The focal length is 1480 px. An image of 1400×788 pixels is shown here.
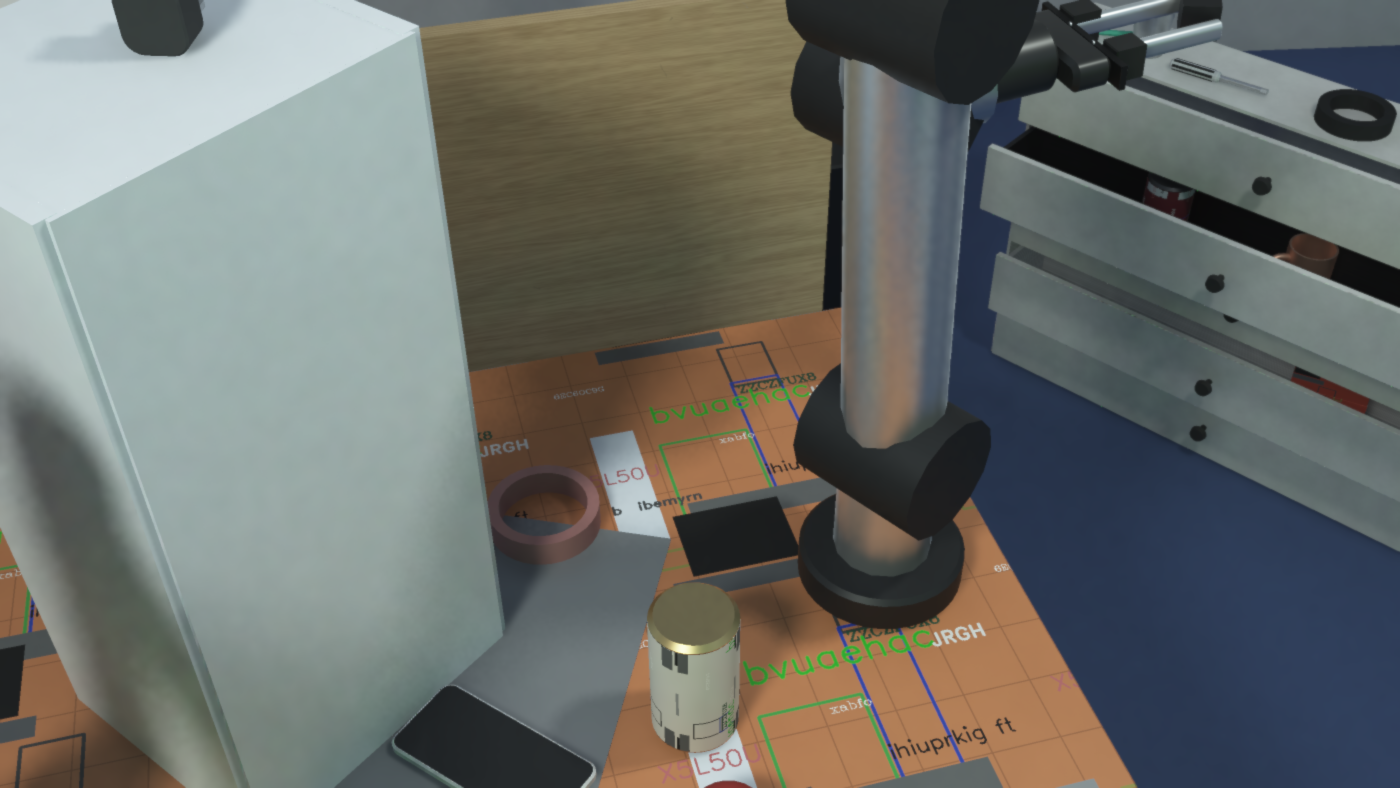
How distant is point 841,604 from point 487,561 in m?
0.283

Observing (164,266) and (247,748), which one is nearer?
(164,266)

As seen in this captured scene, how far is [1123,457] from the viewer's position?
8.335 ft

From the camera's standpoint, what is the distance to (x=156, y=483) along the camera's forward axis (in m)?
0.818

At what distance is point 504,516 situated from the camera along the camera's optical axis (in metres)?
1.284

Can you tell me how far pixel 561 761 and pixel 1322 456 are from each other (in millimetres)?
1650

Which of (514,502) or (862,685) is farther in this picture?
(514,502)

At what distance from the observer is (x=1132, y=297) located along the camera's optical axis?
262.3 cm

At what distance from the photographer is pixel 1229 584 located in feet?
7.611

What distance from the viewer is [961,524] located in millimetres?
1274

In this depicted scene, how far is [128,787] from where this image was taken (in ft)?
3.541

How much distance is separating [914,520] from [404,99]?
0.489 m

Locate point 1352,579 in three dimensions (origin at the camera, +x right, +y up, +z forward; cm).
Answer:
(102.7, -29.2, 232.6)

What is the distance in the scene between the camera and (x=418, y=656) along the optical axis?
1.097m

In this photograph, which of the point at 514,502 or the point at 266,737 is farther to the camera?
the point at 514,502

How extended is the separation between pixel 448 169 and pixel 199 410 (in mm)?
660

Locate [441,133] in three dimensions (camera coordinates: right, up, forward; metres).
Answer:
(-0.247, 0.249, 1.413)
